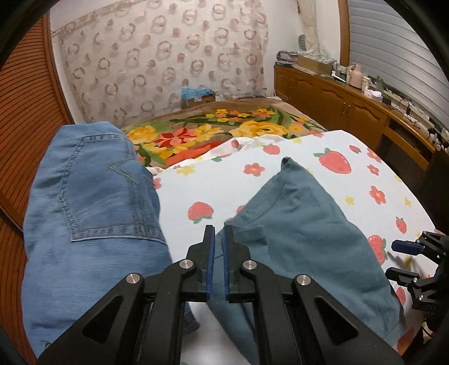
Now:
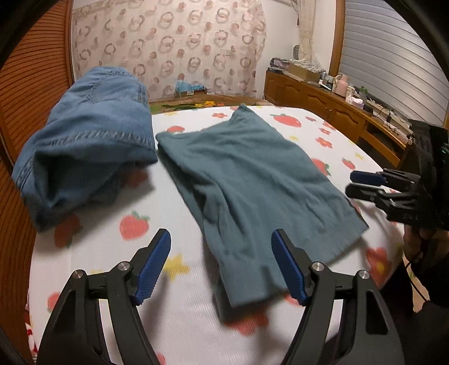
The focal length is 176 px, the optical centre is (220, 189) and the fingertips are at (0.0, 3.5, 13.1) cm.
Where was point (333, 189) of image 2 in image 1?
[391, 299]
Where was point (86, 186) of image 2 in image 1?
out of view
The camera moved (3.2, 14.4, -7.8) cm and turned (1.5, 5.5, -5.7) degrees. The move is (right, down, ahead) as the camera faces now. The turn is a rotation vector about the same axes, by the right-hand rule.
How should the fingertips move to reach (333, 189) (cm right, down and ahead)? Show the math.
Match in image 1: (391, 299)
Lens distortion: too large to triangulate
Depth ≈ 18.8 cm
Right of the camera ≈ 14.2 cm
Down from the camera ≈ 0.0 cm
Offset = (right, down, depth) − fingertips = (14.2, 0.0, 18.8) − (0.0, 3.5, 13.1) = (14.2, -3.5, 5.7) cm
Would the fingertips close on that exact spot? no
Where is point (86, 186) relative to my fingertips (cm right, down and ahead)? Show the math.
Match in image 1: out of view, so can't triangulate
Depth ≈ 13.1 cm
Right of the camera ≈ -12.8 cm
Down from the camera ≈ -0.3 cm
Offset = (right, down, depth) − fingertips = (-12.8, -0.3, 13.1) − (0.0, 3.5, 13.1) = (-12.8, -3.8, 0.0) cm
Would the fingertips close on that exact spot? no
